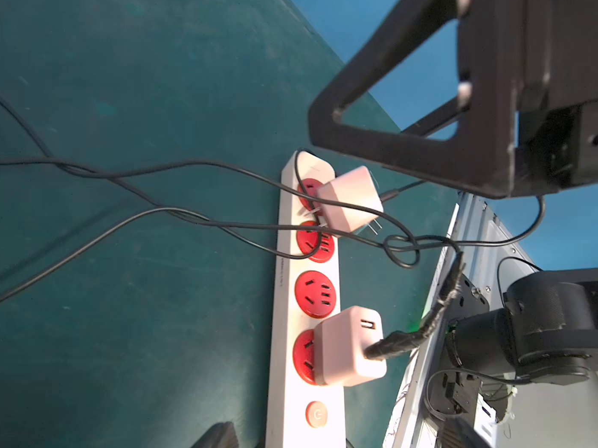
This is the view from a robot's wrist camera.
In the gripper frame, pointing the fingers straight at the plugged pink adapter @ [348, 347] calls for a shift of 0.004 m right and 0.033 m down.
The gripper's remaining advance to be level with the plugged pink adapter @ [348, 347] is 0.066 m.
